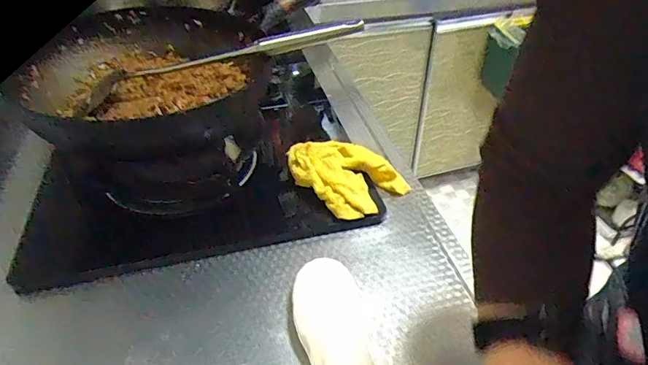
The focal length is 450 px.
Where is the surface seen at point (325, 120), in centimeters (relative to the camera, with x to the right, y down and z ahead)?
(0.8, -26.8, 194.5)

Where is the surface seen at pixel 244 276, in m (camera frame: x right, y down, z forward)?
(-0.088, 0.104, 0.495)

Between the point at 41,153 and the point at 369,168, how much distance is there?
0.384m

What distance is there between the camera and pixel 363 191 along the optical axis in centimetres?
56.0

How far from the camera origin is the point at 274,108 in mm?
752

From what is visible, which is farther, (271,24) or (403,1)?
(403,1)

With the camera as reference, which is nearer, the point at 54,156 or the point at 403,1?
the point at 54,156

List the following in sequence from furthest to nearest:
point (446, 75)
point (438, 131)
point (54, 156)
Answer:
point (438, 131)
point (446, 75)
point (54, 156)

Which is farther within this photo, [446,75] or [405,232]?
[446,75]

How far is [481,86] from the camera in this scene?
1.507m

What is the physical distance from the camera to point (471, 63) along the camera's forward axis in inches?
55.77

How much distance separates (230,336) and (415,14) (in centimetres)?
106.3

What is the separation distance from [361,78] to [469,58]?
36.2 centimetres

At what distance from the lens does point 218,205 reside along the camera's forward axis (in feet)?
1.900

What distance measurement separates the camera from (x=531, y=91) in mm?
310

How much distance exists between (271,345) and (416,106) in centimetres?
117.8

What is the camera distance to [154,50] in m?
0.661

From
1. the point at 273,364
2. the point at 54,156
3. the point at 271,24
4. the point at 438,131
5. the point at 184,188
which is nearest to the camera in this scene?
the point at 273,364

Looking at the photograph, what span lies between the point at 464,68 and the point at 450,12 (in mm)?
214

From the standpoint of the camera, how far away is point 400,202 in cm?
58.3

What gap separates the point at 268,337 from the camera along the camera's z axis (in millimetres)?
438

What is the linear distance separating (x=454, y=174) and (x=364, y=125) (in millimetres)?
437

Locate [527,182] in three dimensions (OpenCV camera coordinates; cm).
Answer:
(15.4, 0.0, 33.9)
